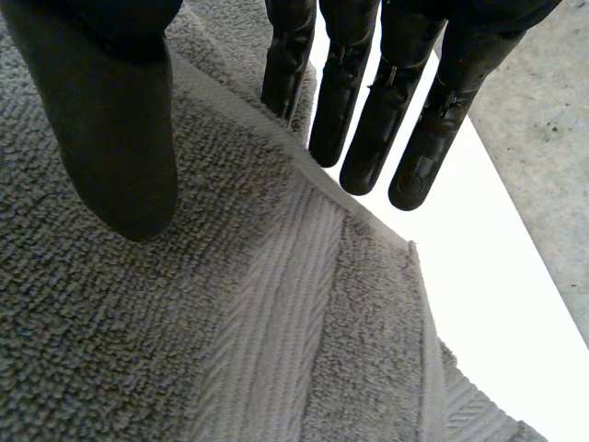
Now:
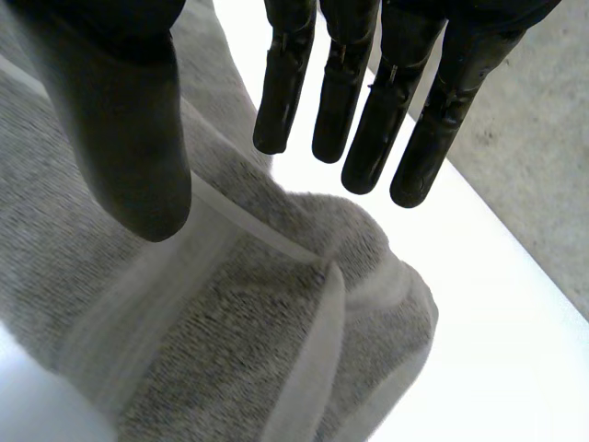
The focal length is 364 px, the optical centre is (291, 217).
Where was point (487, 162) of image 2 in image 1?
[539, 164]
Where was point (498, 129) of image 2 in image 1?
[569, 121]
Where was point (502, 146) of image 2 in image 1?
[568, 147]
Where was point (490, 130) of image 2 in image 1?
[558, 121]
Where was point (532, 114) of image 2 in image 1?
out of view
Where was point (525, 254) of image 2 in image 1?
[559, 298]
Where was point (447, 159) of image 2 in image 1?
[485, 149]
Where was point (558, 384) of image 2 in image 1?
out of view
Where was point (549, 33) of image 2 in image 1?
out of view
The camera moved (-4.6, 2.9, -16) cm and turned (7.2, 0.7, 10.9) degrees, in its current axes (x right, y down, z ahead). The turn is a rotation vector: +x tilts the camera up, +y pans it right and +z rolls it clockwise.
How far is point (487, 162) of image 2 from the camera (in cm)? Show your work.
Same point in image 1: (539, 164)
Lens distortion: small
With the camera's turn undone = (539, 164) rotated by (-7.2, -0.7, -10.9) degrees = (518, 166)
Disparity in x = 518 - 487 = 31 px
Pixels from centre = 518 - 291 = 227 px
Depth = (focal length * move right - pixels from centre * move ahead) / disparity = (364 * (-4.6) - 227 * (-16)) / 31 = (-1674.4 - (-3632)) / 31 = 1957.6 / 31 = 63.1 cm
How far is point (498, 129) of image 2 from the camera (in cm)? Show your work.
Same point in image 1: (569, 121)
Lens distortion: small
With the camera's turn undone = (569, 121) rotated by (-7.2, -0.7, -10.9) degrees = (535, 121)
Disparity in x = 535 - 498 = 37 px
Pixels from centre = 535 - 291 = 244 px
Depth = (focal length * move right - pixels from centre * move ahead) / disparity = (364 * (-4.6) - 244 * (-16)) / 37 = (-1674.4 - (-3904)) / 37 = 2229.6 / 37 = 60.3 cm
